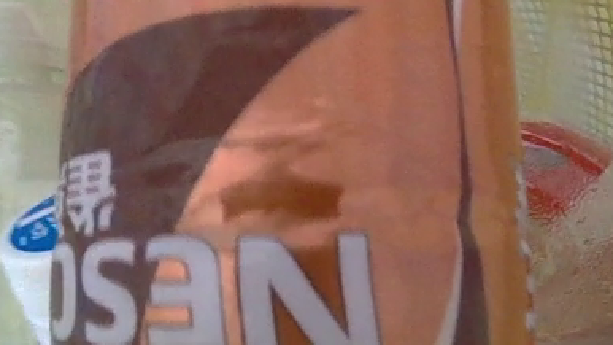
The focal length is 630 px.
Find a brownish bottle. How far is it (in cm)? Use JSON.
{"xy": [291, 302], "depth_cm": 5.9}
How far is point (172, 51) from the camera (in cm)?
6.5
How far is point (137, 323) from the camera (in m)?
0.062
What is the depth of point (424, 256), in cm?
6.3
